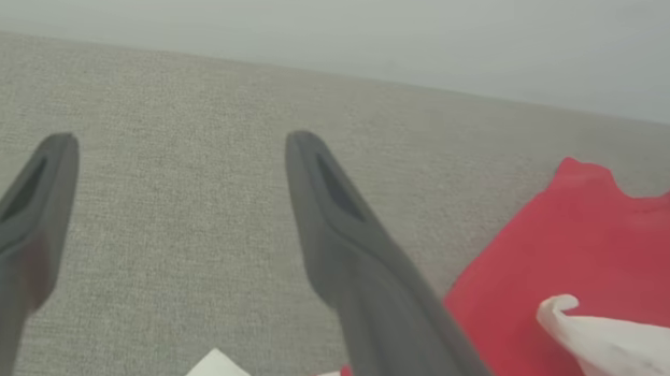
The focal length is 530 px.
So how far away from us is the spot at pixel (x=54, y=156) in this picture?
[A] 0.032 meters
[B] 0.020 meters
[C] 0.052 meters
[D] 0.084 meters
[D] 0.084 meters
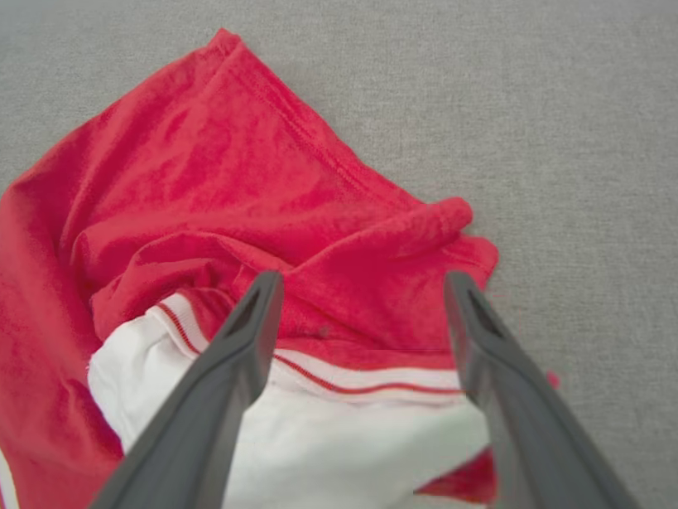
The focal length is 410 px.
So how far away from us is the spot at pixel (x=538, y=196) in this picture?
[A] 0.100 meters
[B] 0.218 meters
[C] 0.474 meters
[B] 0.218 meters
